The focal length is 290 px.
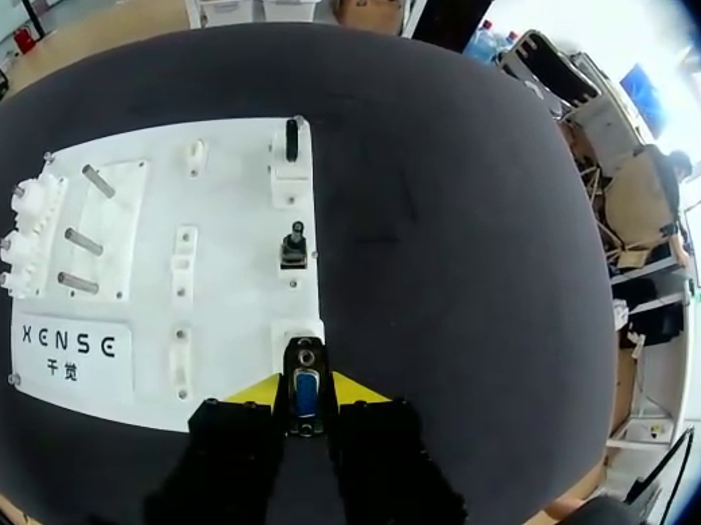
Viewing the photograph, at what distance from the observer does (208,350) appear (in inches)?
6.50

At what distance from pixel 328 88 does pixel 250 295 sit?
225mm

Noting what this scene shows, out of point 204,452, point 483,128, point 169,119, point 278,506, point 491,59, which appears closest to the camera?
point 204,452

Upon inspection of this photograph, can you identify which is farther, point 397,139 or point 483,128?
point 483,128

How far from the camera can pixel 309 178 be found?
194mm

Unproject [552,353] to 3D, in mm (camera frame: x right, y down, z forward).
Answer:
(221, 93, 240)

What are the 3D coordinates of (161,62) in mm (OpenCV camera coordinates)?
(-222, -255, 228)

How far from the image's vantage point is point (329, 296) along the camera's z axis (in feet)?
0.66

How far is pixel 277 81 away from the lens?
0.815 ft

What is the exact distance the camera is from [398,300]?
21.3cm

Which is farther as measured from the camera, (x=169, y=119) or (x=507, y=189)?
(x=507, y=189)

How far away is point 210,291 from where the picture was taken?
0.18m

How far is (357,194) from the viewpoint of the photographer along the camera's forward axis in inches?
9.03

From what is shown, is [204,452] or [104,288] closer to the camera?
[204,452]

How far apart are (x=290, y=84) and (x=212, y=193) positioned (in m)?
0.15

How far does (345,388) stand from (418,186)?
20.1 centimetres

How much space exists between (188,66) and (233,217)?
0.23 m

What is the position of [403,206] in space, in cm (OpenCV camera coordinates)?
(4.6, -4.7, 23.7)

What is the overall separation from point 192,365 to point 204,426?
0.367 ft

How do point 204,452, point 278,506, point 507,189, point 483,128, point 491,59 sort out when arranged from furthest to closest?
point 491,59 > point 483,128 > point 507,189 > point 278,506 > point 204,452

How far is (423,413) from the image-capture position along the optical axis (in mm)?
194

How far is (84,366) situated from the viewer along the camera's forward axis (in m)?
0.13

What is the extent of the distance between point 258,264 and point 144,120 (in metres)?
0.20
